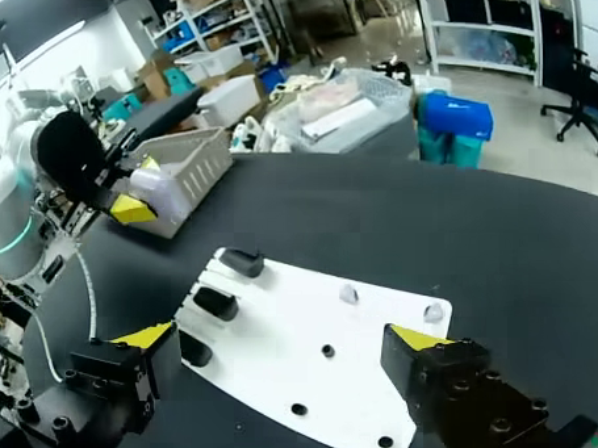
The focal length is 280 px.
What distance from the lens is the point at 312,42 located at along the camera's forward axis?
341.0cm

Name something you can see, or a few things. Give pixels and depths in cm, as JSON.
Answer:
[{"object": "board", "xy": [317, 358], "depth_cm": 23.5}]

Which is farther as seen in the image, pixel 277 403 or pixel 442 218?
pixel 442 218

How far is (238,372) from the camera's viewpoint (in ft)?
0.80

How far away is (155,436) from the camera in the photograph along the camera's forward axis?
0.21 metres

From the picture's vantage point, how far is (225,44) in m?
3.17

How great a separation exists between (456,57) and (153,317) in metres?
3.28

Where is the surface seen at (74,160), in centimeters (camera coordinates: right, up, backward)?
(-22.9, 6.6, -21.0)

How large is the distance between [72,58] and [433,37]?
4997 millimetres

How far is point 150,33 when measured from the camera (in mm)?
3527

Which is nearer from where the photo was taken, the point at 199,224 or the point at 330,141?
the point at 199,224

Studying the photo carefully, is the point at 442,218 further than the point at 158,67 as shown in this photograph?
No

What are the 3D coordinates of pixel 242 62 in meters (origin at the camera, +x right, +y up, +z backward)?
(-0.580, 1.736, -2.563)

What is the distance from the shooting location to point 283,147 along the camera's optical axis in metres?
0.90

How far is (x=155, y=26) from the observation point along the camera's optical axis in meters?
3.56

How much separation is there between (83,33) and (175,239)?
16.482ft

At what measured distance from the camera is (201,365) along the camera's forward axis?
0.25 meters

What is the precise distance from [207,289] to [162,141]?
49.6cm
